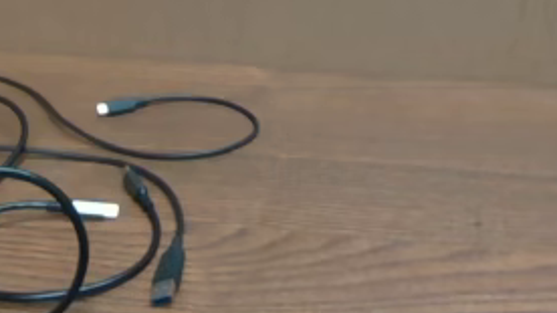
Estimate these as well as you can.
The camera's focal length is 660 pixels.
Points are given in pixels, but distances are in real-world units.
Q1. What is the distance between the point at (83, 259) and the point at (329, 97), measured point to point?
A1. Around 28 centimeters, point to point.

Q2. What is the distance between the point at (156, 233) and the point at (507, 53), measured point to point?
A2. Around 38 centimeters, point to point.

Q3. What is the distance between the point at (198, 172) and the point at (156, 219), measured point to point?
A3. Around 6 centimeters, point to point.

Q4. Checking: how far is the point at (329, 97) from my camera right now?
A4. Maybe 57 centimeters.

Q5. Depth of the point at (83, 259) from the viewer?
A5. 36 centimeters.

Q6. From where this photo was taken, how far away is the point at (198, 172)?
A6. It's roughly 46 centimeters from the lens.

